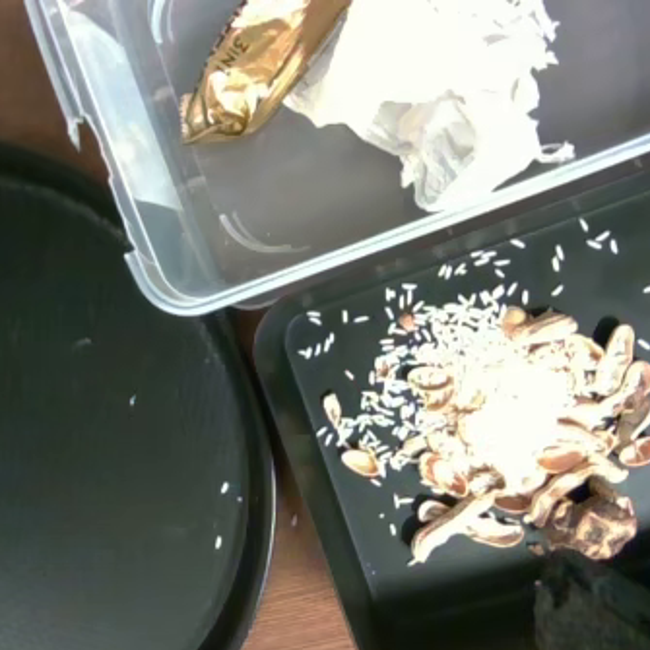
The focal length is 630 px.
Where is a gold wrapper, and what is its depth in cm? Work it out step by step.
Pixel: (276, 32)
Endpoints: (220, 38), (291, 87)
Apparent size = sqrt((291 - 220)^2 + (87 - 38)^2) = 86 px
Physical size: about 3.8 cm
Distance = focal length * physical size / apparent size = 630 * 3.8 / 86 = 27.8 cm
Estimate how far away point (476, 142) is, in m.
0.246
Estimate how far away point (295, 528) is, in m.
0.327
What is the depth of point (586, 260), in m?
0.289
